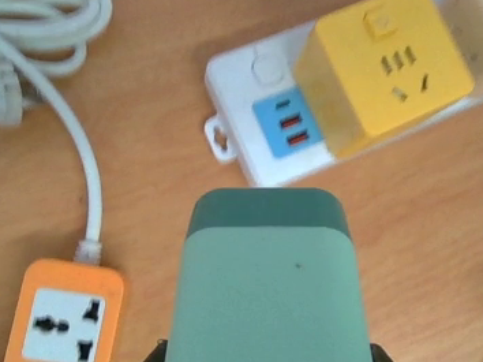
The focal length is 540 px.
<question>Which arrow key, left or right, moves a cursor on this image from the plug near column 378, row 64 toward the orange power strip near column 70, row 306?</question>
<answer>left</answer>
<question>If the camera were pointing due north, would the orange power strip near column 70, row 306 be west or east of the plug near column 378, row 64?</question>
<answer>west</answer>
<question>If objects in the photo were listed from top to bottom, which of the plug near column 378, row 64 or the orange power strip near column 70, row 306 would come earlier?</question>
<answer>the plug</answer>
